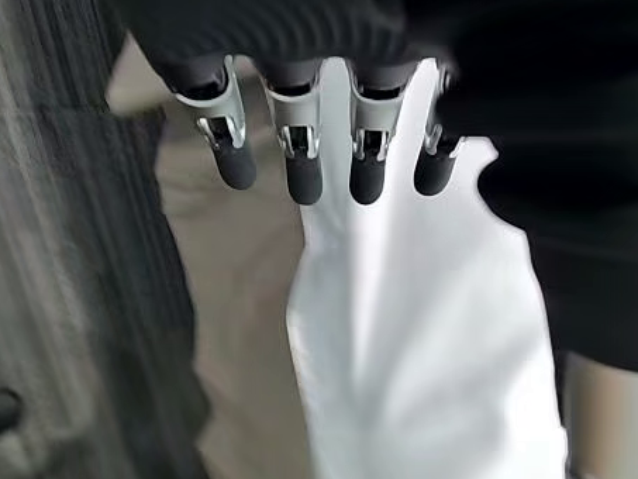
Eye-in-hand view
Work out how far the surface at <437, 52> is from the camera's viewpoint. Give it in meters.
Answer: The depth is 0.064 m.
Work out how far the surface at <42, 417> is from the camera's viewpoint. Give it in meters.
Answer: The depth is 0.624 m.
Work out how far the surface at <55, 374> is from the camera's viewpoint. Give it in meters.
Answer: The depth is 0.628 m.
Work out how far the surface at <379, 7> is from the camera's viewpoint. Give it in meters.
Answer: The depth is 0.064 m.
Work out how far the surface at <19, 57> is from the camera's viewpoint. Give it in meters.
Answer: The depth is 0.588 m.
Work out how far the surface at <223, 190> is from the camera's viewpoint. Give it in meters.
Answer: The depth is 0.400 m.
